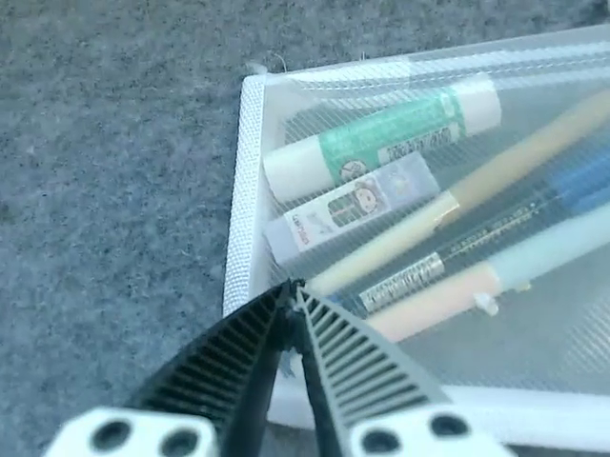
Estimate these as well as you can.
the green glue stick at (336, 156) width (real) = 19 millimeters
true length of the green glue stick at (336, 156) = 86 millimeters
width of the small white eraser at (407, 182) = 16 millimeters
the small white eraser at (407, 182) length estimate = 61 millimeters
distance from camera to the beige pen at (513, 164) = 141 millimeters
